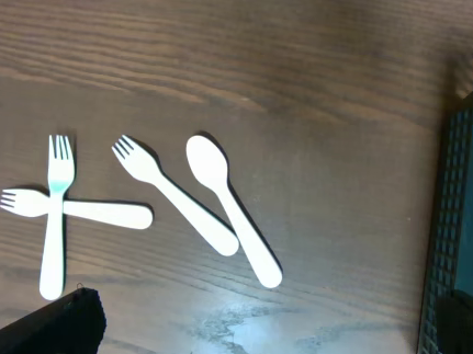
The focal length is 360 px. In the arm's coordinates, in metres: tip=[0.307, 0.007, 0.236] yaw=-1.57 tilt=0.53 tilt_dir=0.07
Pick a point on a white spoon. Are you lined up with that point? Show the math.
White spoon: pixel (206, 159)
Going straight down, the gripper lands at: (273, 237)
Error right in the image ~ -0.064 m
Error up in the image ~ 0.074 m
Image right, in the arm's axes = (cos(yaw), sin(yaw)) = (cos(-1.57), sin(-1.57)) = (0.001, -1.000)
Image up, in the arm's axes = (-sin(yaw), cos(yaw)) = (1.000, 0.001)
Move = error right * image right + error up * image up = -0.064 * (0.001, -1.000) + 0.074 * (1.000, 0.001) = (0.074, 0.064) m
Goal = tip + move = (0.307, 0.007) + (0.074, 0.064) = (0.381, 0.071) m
Distance to move = sqrt(0.074**2 + 0.064**2) = 0.098 m
Lined up (within 0.02 m)? 0.098 >= 0.02, so no
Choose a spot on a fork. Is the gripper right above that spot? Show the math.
Fork: pixel (137, 160)
Going straight down, the gripper lands at: (273, 237)
Error right in the image ~ -0.133 m
Error up in the image ~ 0.073 m
Image right, in the arm's axes = (cos(yaw), sin(yaw)) = (cos(-1.57), sin(-1.57)) = (0.001, -1.000)
Image up, in the arm's axes = (-sin(yaw), cos(yaw)) = (1.000, 0.001)
Move = error right * image right + error up * image up = -0.133 * (0.001, -1.000) + 0.073 * (1.000, 0.001) = (0.073, 0.133) m
Goal = tip + move = (0.307, 0.007) + (0.073, 0.133) = (0.380, 0.140) m
Distance to move = sqrt(0.073**2 + 0.133**2) = 0.152 m
Lined up (within 0.02 m)? 0.152 >= 0.02, so no
